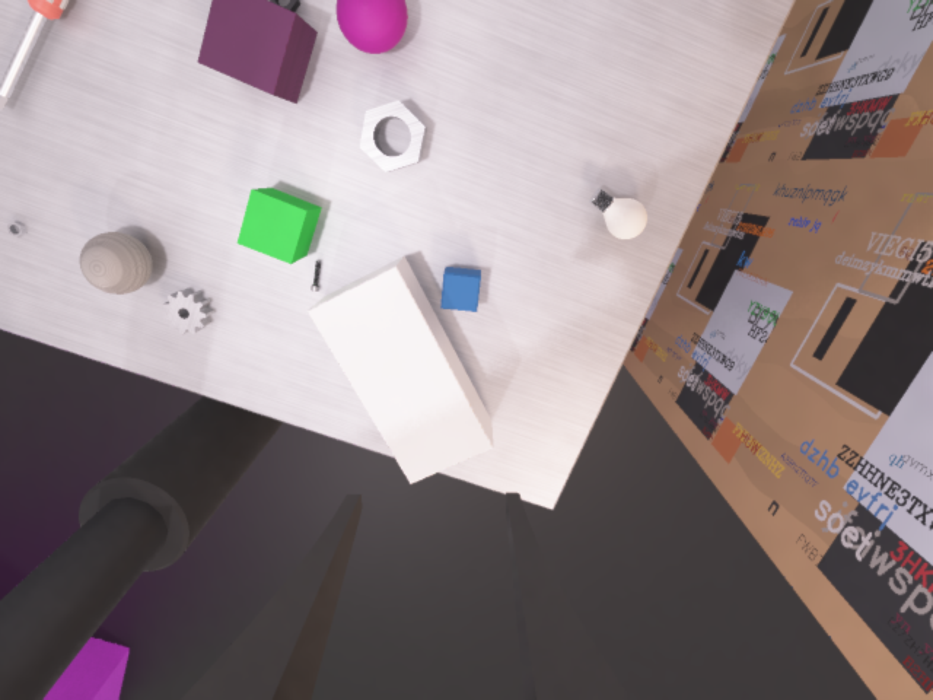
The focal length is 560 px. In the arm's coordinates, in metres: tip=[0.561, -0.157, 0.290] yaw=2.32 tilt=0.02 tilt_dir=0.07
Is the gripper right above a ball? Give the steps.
Ball: at (372, 24)
Going straight down, the gripper lands at: (460, 294)
Error right in the image ≈ -0.047 m
Error up in the image ≈ 0.162 m
Image right, in the arm's axes = (cos(yaw), sin(yaw)) = (cos(2.32), sin(2.32)) = (-0.681, 0.732)
Image up, in the arm's axes = (-sin(yaw), cos(yaw)) = (-0.732, -0.681)
Move = error right × image right + error up × image up = -0.047 × (-0.681, 0.732) + 0.162 × (-0.732, -0.681) = (-0.087, -0.145) m
Target = tip + move = (0.561, -0.157) + (-0.087, -0.145) = (0.474, -0.302) m
Length of the move = √((-0.087)² + (-0.145)²) = 0.169 m
Lined up (within 0.02 m)? 0.169 ≥ 0.02, so no
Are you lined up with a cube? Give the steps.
Cube: at (461, 289)
Going straight down, the gripper lands at: (460, 294)
Error right in the image ≈ 0.002 m
Error up in the image ≈ 0.004 m
Image right, in the arm's axes = (cos(yaw), sin(yaw)) = (cos(2.32), sin(2.32)) = (-0.681, 0.732)
Image up, in the arm's axes = (-sin(yaw), cos(yaw)) = (-0.732, -0.681)
Move = error right × image right + error up × image up = 0.002 × (-0.681, 0.732) + 0.004 × (-0.732, -0.681) = (-0.004, -0.001) m
Target = tip + move = (0.561, -0.157) + (-0.004, -0.001) = (0.557, -0.158) m
Length of the move = √((-0.004)² + (-0.001)²) = 0.004 m
Lined up (within 0.02 m)? 0.004 < 0.02, so yes
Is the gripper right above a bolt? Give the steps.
Bolt: at (317, 277)
Going straight down, the gripper lands at: (460, 294)
Error right in the image ≈ -0.104 m
Error up in the image ≈ 0.009 m
Image right, in the arm's axes = (cos(yaw), sin(yaw)) = (cos(2.32), sin(2.32)) = (-0.681, 0.732)
Image up, in the arm's axes = (-sin(yaw), cos(yaw)) = (-0.732, -0.681)
Move = error right × image right + error up × image up = -0.104 × (-0.681, 0.732) + 0.009 × (-0.732, -0.681) = (0.064, -0.082) m
Target = tip + move = (0.561, -0.157) + (0.064, -0.082) = (0.625, -0.239) m
Length of the move = √(0.064² + (-0.082)²) = 0.104 m
Lined up (within 0.02 m)? 0.104 ≥ 0.02, so no
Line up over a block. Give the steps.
Block: at (279, 225)
Going straight down, the gripper lands at: (460, 294)
Error right in the image ≈ -0.116 m
Error up in the image ≈ 0.049 m
Image right, in the arm's axes = (cos(yaw), sin(yaw)) = (cos(2.32), sin(2.32)) = (-0.681, 0.732)
Image up, in the arm's axes = (-sin(yaw), cos(yaw)) = (-0.732, -0.681)
Move = error right × image right + error up × image up = -0.116 × (-0.681, 0.732) + 0.049 × (-0.732, -0.681) = (0.043, -0.118) m
Target = tip + move = (0.561, -0.157) + (0.043, -0.118) = (0.604, -0.275) m
Length of the move = √(0.043² + (-0.118)²) = 0.126 m
Lined up before the move (within 0.02 m)? 0.126 ≥ 0.02, so no
